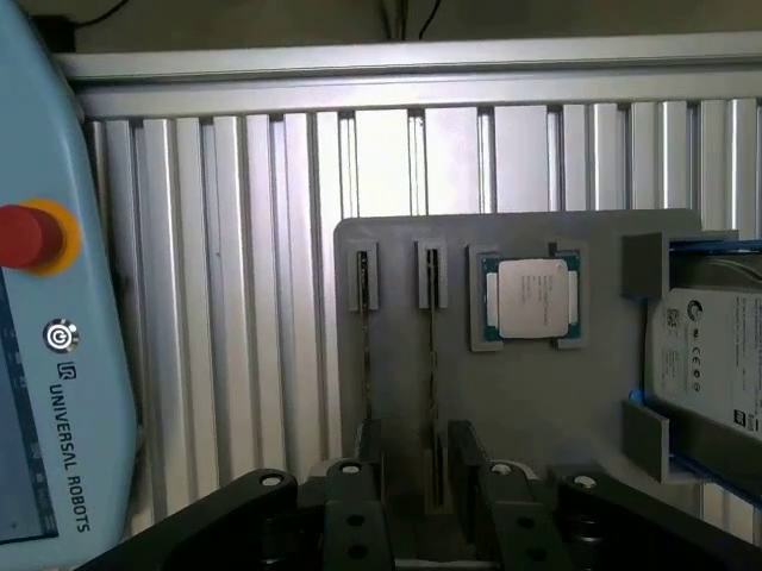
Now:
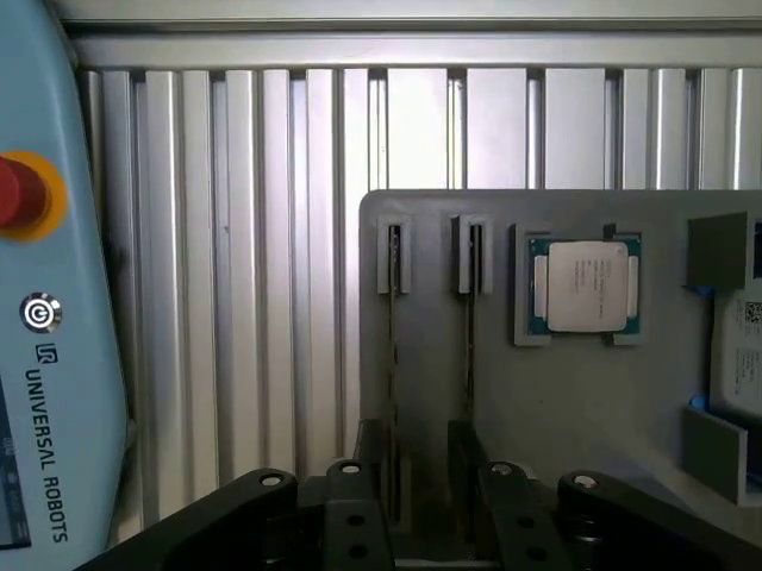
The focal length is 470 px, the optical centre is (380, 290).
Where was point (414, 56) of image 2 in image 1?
[378, 99]
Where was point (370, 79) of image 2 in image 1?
[340, 119]
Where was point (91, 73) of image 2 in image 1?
[95, 123]
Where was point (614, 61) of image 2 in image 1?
[554, 98]
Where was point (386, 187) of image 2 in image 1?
[356, 213]
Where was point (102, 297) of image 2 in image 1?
[113, 321]
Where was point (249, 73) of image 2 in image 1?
[234, 118]
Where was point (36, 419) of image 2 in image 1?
[59, 427]
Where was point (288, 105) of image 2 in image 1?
[269, 144]
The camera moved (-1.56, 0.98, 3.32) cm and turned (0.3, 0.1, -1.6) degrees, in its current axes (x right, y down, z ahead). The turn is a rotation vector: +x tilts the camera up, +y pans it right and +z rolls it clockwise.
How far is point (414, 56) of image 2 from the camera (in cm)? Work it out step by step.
Match in image 1: (378, 99)
Lens distortion: small
Without the rotation = (378, 99) rotated by (-0.3, -0.1, 1.6) degrees = (382, 102)
Shift in y = 102 - 56 = 46 px
Pixels from centre = 102 - 290 = -188 px
Depth = (focal length * move down - pixels from centre * move ahead) / shift = (470 * 0.98 - (-188) * 3.32) / 46 = (460.6 - (-624.16)) / 46 = 1084.76 / 46 = 23.6 cm
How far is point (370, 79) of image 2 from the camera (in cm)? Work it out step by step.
Match in image 1: (340, 119)
Lens distortion: small
Without the rotation = (340, 119) rotated by (-0.3, -0.1, 1.6) degrees = (344, 121)
Shift in y = 121 - 79 = 42 px
Pixels from centre = 121 - 290 = -169 px
Depth = (focal length * move down - pixels from centre * move ahead) / shift = (470 * 0.98 - (-169) * 3.32) / 42 = (460.6 - (-561.08)) / 42 = 1021.68 / 42 = 24.3 cm
